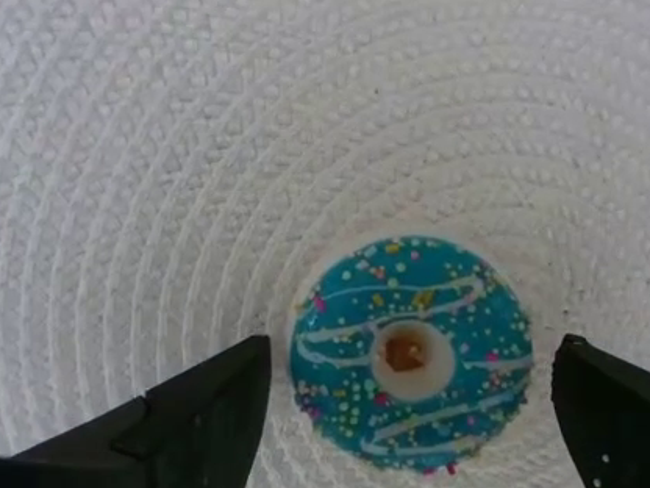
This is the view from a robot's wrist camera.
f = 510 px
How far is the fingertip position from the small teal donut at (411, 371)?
About 0.7 inches.

